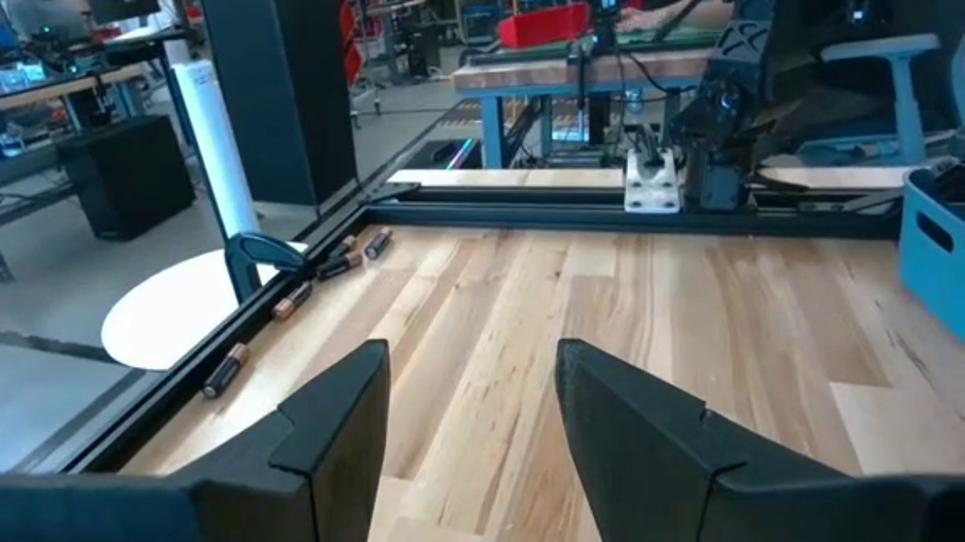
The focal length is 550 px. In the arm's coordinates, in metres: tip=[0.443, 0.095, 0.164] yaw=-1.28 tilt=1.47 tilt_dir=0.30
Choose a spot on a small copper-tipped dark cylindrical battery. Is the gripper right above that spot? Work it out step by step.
Small copper-tipped dark cylindrical battery: pixel (287, 306)
Where the gripper would land: below the image
Error right in the image ≈ -0.156 m
Error up in the image ≈ 0.320 m
Image right, in the arm's axes = (cos(yaw), sin(yaw)) = (cos(-1.28), sin(-1.28)) = (0.287, -0.958)
Image up, in the arm's axes = (-sin(yaw), cos(yaw)) = (0.958, 0.287)
Move = error right × image right + error up × image up = -0.156 × (0.287, -0.958) + 0.320 × (0.958, 0.287) = (0.262, 0.241) m
Goal = tip + move = (0.443, 0.095) + (0.262, 0.241) = (0.705, 0.336) m
Length of the move = √(0.262² + 0.241²) = 0.356 m
Lined up (within 0.02 m)? 0.356 ≥ 0.02, so no
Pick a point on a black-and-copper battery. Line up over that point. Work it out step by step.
Black-and-copper battery: pixel (235, 359)
Where the gripper would land: below the image
Error right in the image ≈ -0.178 m
Error up in the image ≈ 0.249 m
Image right, in the arm's axes = (cos(yaw), sin(yaw)) = (cos(-1.28), sin(-1.28)) = (0.287, -0.958)
Image up, in the arm's axes = (-sin(yaw), cos(yaw)) = (0.958, 0.287)
Move = error right × image right + error up × image up = -0.178 × (0.287, -0.958) + 0.249 × (0.958, 0.287) = (0.187, 0.242) m
Goal = tip + move = (0.443, 0.095) + (0.187, 0.242) = (0.630, 0.337) m
Length of the move = √(0.187² + 0.242²) = 0.306 m
Lined up to begin with (within 0.02 m)? 0.306 ≥ 0.02, so no
